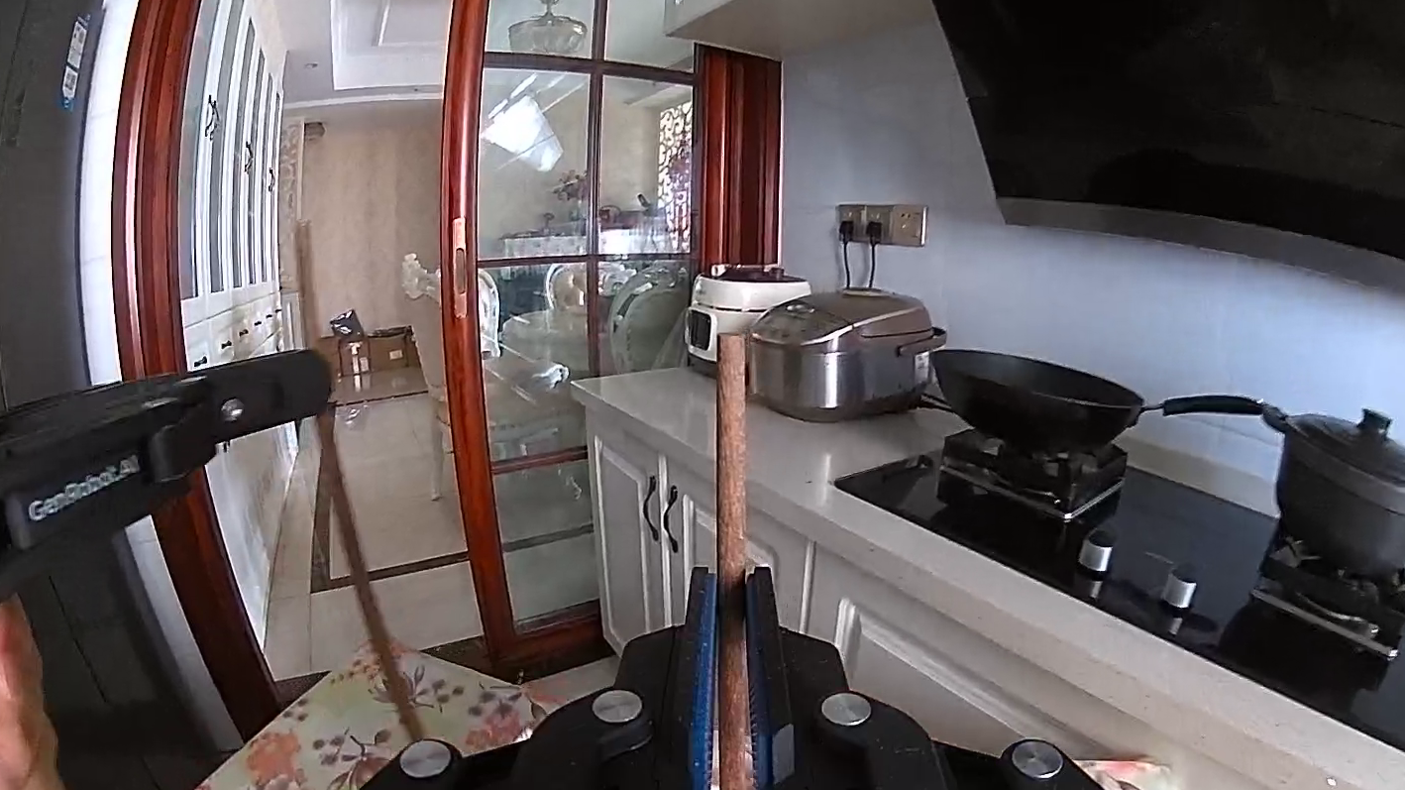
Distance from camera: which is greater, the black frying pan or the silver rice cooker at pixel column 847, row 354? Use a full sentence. Measured from the camera, the farther of the black frying pan and the silver rice cooker at pixel column 847, row 354 is the silver rice cooker.
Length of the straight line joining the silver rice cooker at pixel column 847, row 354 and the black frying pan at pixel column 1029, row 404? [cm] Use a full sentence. The real-world distance between the silver rice cooker at pixel column 847, row 354 and the black frying pan at pixel column 1029, row 404 is approximately 41.1 cm.
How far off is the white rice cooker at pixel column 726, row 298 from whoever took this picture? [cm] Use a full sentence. The distance from the camera to the white rice cooker at pixel column 726, row 298 is 129.6 cm.
